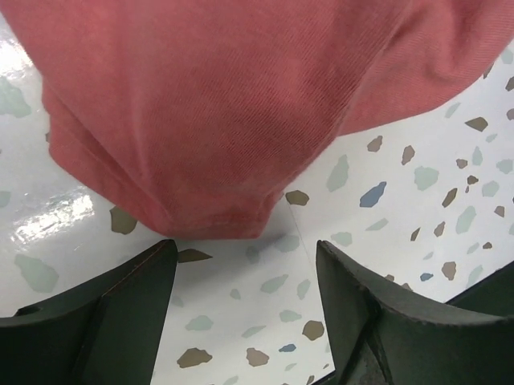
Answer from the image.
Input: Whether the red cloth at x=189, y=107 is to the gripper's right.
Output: No
